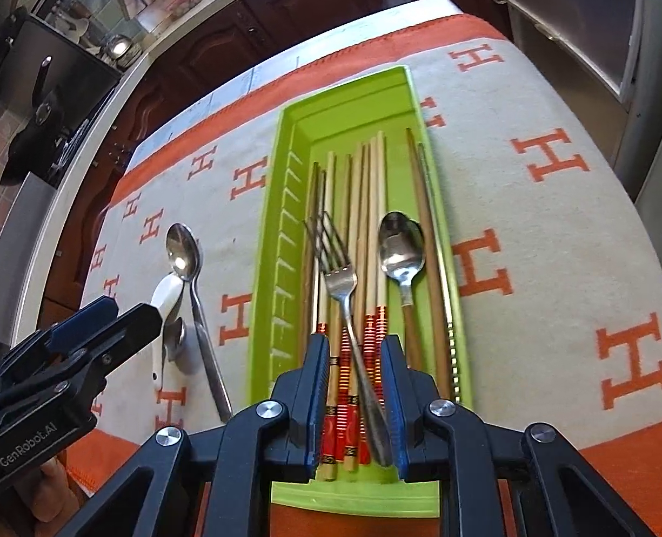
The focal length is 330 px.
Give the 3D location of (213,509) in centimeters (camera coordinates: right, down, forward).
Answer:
(-2.3, 4.6, 4.8)

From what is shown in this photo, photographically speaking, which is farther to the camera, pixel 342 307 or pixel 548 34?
pixel 548 34

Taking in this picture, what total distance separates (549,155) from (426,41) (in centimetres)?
22.4

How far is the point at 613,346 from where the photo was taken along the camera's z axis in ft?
0.427

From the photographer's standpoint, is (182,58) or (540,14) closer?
(540,14)

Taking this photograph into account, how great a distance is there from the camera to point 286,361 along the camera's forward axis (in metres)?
0.204

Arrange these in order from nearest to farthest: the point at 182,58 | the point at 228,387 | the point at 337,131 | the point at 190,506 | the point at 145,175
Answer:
the point at 190,506, the point at 228,387, the point at 337,131, the point at 145,175, the point at 182,58

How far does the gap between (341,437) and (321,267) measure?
0.377 ft

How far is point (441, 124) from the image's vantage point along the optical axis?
0.247 meters

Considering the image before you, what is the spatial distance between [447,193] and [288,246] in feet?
0.392

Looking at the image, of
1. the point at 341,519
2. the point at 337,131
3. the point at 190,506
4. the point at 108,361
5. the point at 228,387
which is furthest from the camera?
the point at 337,131

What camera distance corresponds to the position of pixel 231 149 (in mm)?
378

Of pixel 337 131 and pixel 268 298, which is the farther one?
pixel 337 131

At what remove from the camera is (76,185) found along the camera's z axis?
544mm

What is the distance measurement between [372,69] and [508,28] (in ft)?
2.950

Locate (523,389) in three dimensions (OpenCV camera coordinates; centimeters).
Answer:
(10.3, 6.7, 14.9)

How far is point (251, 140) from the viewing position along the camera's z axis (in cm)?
36.6

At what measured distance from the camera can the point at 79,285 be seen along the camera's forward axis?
53.5 cm

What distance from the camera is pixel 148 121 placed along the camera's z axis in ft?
2.631

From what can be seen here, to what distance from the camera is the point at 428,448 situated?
0.069 m

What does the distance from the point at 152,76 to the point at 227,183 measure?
2.727 ft

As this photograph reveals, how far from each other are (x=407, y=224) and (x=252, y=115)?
29.9 centimetres

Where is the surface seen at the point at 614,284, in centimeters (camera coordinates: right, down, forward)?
(16.5, 1.0, 14.2)
